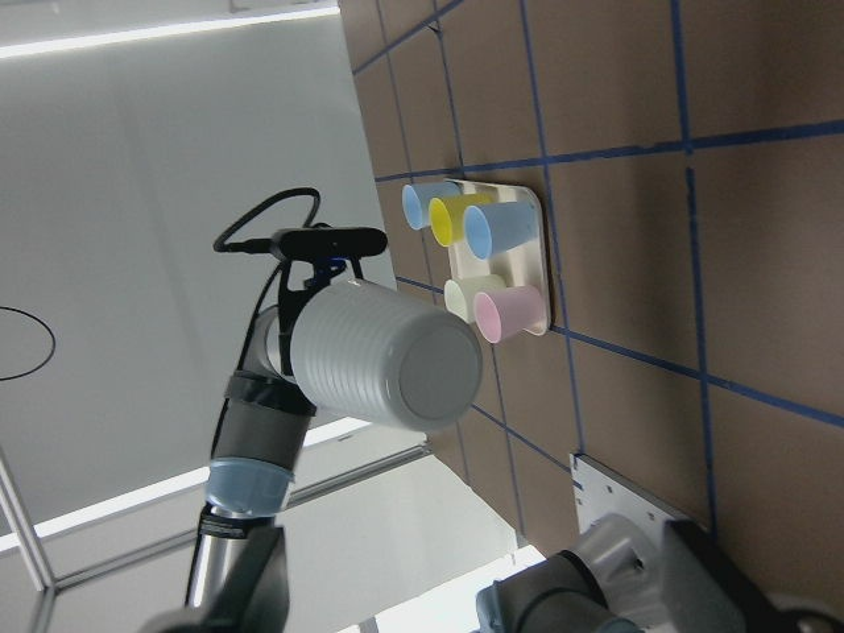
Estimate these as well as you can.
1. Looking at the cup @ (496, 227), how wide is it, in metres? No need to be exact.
0.06 m
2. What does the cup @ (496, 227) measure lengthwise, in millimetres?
101 mm
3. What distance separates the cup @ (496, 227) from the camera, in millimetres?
803 mm
